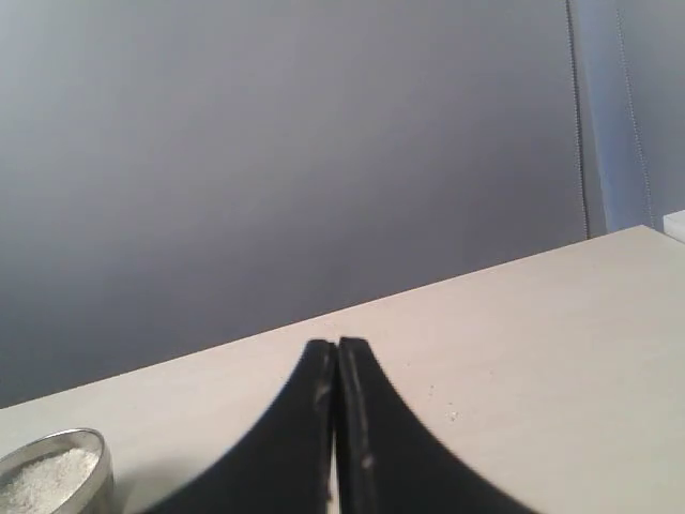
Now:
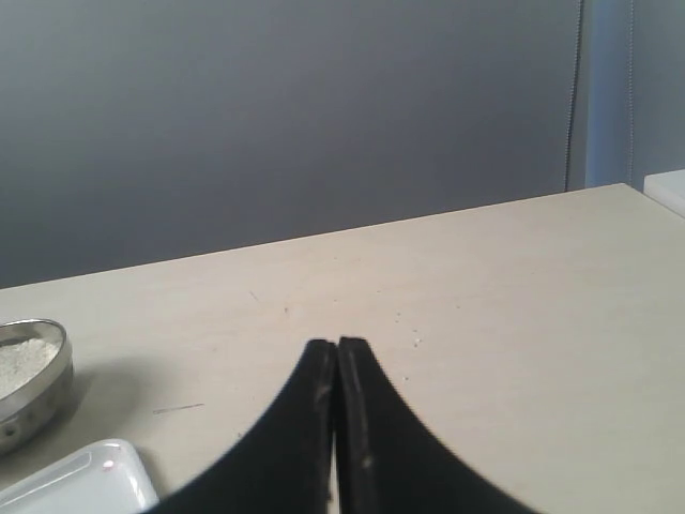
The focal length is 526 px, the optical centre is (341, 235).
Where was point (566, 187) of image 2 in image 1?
[588, 238]
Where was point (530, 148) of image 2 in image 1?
[540, 201]
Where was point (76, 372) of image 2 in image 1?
[117, 479]
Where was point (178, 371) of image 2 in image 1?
hidden
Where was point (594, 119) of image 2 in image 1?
[599, 166]
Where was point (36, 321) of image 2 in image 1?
[75, 431]
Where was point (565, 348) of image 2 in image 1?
[607, 404]
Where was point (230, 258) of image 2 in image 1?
[258, 344]
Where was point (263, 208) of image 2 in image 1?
[286, 289]
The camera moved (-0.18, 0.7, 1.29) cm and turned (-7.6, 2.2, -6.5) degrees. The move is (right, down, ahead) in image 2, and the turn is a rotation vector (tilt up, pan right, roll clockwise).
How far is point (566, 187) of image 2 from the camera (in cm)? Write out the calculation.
In image 1: (588, 238)
Lens distortion: small
Corrected for the turn = (588, 238) rotated by (7.6, -2.2, 6.5) degrees = (567, 195)
Shift in y = 195 - 187 = 8 px, too small to triangulate
Estimated depth ~ 102.2 cm
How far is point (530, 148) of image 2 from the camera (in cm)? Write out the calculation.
In image 1: (540, 201)
Lens distortion: small
Corrected for the turn = (540, 201) rotated by (7.6, -2.2, 6.5) degrees = (526, 153)
Shift in y = 153 - 148 = 5 px, too small to triangulate
Estimated depth ~ 98.3 cm
